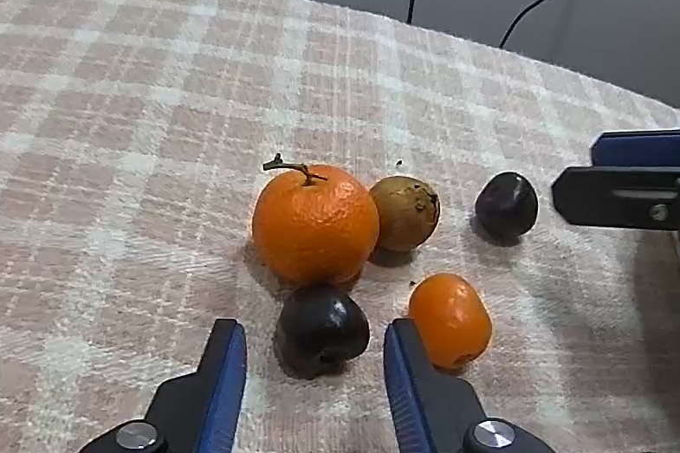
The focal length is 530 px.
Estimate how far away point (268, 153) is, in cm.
19.8
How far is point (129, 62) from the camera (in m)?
0.216
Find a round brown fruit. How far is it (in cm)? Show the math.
Position in the image: (410, 206)
Opposite edges: (401, 176), (412, 249)
Size in pixels = sqrt((412 - 401)^2 + (249 - 176)^2) = 74 px
Actual size: about 2.4 cm
Depth = focal length * actual size / size in pixels = 530 * 2.4 / 74 = 17.2 cm
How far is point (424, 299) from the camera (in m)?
0.149
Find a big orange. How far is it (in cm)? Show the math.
Position in the image: (314, 218)
Opposite edges: (251, 224), (378, 224)
Size in pixels = 378 - 251 = 127 px
Actual size: about 3.7 cm
Depth = focal length * actual size / size in pixels = 530 * 3.7 / 127 = 15.4 cm
